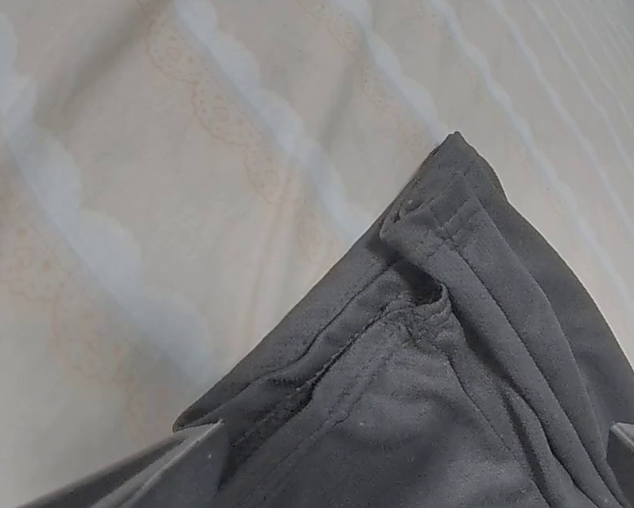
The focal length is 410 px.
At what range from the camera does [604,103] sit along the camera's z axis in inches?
13.09

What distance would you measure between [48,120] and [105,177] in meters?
0.025

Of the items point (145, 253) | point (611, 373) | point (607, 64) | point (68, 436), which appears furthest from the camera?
point (607, 64)

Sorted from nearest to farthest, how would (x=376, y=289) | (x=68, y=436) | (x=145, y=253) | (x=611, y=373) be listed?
(x=68, y=436)
(x=145, y=253)
(x=376, y=289)
(x=611, y=373)

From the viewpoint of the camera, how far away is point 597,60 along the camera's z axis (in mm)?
361

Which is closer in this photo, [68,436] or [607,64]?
[68,436]

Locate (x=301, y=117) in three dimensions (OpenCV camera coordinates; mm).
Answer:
(-7, -53, 158)

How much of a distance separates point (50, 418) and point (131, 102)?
0.095 metres

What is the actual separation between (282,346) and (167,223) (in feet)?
0.168

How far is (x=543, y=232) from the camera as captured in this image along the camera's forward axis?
22.0cm

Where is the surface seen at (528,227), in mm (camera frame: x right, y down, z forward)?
(100, -12, 179)

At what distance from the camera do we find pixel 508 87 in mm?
240

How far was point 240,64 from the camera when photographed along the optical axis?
0.494 feet

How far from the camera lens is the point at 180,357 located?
11.9cm

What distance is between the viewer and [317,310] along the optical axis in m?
0.137

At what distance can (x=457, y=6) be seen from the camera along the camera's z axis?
236 mm

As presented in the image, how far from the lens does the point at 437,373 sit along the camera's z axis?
0.474ft

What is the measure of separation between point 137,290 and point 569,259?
23.6cm

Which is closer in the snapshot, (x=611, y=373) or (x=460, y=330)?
(x=460, y=330)

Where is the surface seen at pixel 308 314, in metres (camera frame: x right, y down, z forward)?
(-0.003, 0.020, 0.135)

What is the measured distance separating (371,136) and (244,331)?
0.318 ft

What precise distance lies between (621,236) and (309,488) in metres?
0.306

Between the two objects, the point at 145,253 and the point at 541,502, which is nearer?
the point at 145,253
